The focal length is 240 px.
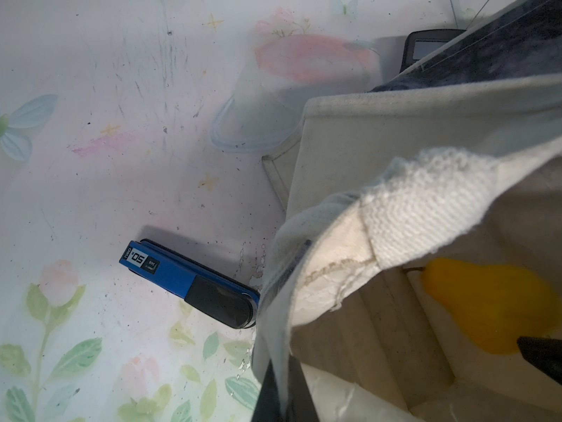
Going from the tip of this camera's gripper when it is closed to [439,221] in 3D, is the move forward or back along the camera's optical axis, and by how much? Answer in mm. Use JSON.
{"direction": "back", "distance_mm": 32}

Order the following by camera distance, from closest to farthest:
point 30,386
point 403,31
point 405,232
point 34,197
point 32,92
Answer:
point 405,232
point 30,386
point 34,197
point 32,92
point 403,31

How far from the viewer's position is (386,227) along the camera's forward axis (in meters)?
0.064

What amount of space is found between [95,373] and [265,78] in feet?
1.217

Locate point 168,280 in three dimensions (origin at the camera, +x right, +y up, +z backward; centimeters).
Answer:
(-10.9, -6.4, -22.8)

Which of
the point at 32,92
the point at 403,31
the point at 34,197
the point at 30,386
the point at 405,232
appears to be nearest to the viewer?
the point at 405,232

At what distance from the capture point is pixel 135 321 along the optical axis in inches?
9.84

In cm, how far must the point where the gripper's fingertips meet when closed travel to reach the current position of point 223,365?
19.3

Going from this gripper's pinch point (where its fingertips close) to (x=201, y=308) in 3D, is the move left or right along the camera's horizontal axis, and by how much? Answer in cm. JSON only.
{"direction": "left", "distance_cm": 7.6}

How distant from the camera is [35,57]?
1.028 ft

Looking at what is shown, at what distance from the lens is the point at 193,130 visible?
302 mm

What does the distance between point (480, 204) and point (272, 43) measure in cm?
35.4

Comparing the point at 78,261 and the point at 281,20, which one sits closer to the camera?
the point at 78,261

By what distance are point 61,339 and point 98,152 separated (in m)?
0.196

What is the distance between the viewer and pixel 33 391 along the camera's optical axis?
229 mm

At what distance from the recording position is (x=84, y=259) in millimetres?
261

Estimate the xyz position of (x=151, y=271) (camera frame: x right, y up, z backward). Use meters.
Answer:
(-0.127, -0.056, -0.232)

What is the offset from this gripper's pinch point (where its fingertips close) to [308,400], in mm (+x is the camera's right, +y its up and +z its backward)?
(7, 11, 33)

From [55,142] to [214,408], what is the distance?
33.7 cm

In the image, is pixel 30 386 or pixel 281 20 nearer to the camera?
pixel 30 386

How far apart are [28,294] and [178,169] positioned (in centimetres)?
19.7

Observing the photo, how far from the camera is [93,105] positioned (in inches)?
11.94

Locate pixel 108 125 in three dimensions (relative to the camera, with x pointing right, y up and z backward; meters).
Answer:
(-0.211, 0.097, -0.298)

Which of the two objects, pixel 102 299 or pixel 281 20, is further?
pixel 281 20

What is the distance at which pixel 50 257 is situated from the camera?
0.259 m

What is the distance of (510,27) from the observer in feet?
0.498

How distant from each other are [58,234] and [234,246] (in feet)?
0.639
